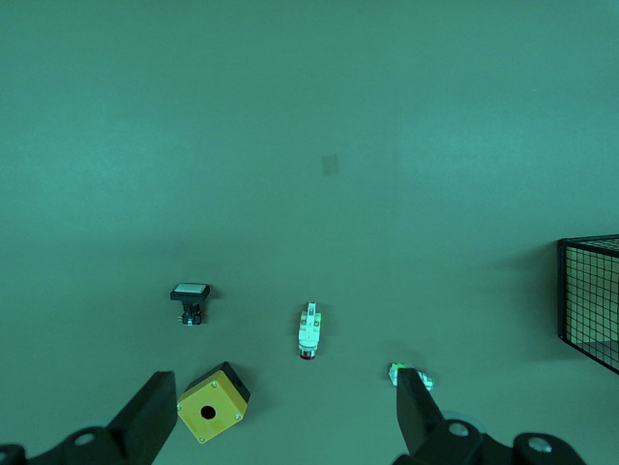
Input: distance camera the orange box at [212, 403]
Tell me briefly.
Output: Approximately 531 millimeters.
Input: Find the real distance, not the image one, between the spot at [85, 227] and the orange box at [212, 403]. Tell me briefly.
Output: approx 326 millimeters
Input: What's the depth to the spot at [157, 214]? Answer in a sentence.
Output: The depth is 564 millimeters.
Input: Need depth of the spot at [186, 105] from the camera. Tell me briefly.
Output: Around 543 millimeters.
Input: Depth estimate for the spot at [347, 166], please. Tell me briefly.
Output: Approximately 550 millimeters.
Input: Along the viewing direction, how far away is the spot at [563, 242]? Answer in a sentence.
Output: I'd estimate 551 millimeters.
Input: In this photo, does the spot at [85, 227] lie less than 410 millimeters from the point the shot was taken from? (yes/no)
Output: No.
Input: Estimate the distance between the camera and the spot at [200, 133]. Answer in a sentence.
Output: That's 547 millimeters.
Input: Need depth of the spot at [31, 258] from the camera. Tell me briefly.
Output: Looks like 575 millimeters.
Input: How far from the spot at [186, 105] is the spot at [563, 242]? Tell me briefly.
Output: Approximately 590 millimeters.
